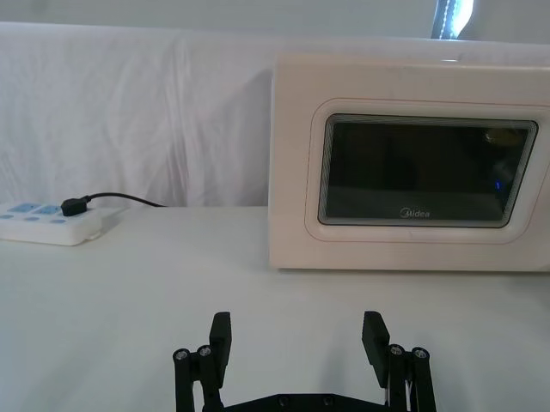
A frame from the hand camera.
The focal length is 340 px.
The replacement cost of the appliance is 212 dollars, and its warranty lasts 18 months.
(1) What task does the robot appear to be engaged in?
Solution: The gripper is open and empty in front of a closed appliance, so the specific task is not clear.
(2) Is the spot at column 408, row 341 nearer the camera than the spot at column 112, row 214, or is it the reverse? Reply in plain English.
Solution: When the spot at column 408, row 341 and the spot at column 112, row 214 are compared by distance to the camera, the closer is the spot at column 408, row 341.
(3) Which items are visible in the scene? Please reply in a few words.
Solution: Microwave, power strip, black plug and cable, white cloth, black gripper
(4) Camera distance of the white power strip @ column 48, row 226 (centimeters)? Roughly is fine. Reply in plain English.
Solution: From the viewpoint of this photo, the white power strip @ column 48, row 226 is 46 centimeters away.
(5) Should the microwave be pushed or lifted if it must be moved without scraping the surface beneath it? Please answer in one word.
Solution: Lifted
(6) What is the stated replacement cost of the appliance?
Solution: The stated replacement cost is 212 dollars.
